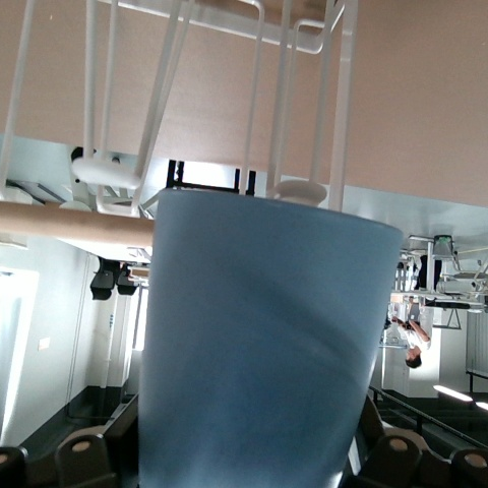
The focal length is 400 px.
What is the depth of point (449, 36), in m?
0.272
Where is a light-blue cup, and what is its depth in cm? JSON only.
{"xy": [261, 346], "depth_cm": 9.3}
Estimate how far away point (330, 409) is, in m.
0.103
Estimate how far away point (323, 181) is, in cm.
54.3
